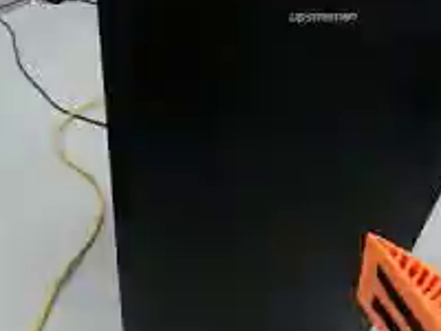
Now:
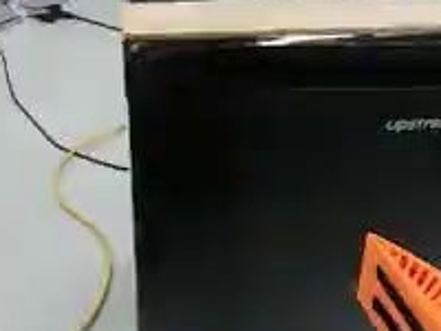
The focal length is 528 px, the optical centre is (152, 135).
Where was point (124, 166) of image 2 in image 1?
hidden
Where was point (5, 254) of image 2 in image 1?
[9, 197]
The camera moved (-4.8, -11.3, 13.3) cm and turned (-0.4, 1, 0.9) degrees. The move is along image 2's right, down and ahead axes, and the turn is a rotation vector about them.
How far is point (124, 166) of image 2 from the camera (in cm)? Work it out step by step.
Match in image 1: hidden, so can't triangulate
Estimated depth ≈ 138.4 cm
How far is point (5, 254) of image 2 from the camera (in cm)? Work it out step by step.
Match in image 1: (9, 197)
Lens distortion: small
Without the rotation = (9, 197) rotated by (0.4, -1, -0.9) degrees = (0, 196)
Parallax in y = 196 - 254 = -58 px
Pixels from centre = 196 - 135 = 61 px
Depth = (focal length × move down - pixels from centre × move ahead) / parallax = (528 × (-11.3) - 61 × 13.3) / (-58) = (-5966.4 - 811.3) / (-58) = -6777.7 / (-58) = 116.9 cm
